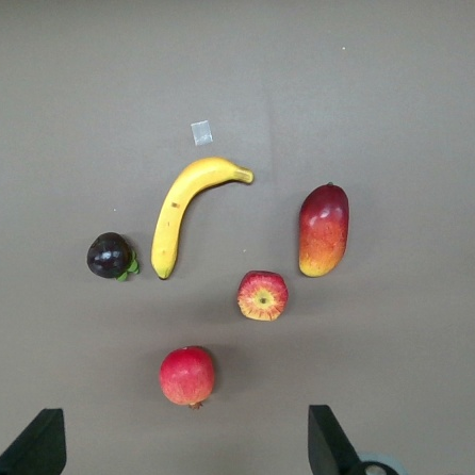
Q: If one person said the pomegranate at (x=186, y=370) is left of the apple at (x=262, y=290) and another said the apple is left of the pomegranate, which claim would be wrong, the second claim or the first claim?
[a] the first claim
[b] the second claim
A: b
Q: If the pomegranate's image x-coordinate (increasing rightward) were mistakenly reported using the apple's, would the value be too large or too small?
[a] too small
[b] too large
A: b
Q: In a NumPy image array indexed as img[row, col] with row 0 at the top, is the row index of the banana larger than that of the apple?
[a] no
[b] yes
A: a
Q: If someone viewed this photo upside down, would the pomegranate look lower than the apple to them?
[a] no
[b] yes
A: a
